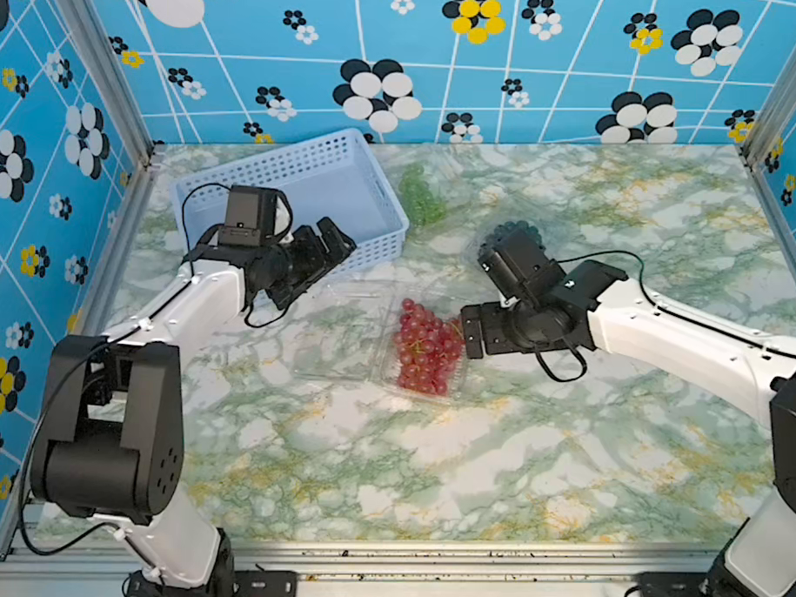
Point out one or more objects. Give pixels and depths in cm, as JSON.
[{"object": "green grape bunch", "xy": [419, 200], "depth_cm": 112.6}]
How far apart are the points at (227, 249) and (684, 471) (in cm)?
65.8
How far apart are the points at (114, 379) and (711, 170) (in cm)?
107.6
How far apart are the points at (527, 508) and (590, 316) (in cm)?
36.0
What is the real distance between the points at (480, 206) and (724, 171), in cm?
47.2
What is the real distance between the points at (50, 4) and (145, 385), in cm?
74.9
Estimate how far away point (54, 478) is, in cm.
46.6
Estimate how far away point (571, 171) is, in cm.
120.1
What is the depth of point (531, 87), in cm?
116.6
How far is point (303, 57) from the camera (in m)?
1.094
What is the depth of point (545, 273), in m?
0.697
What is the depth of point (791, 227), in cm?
116.5
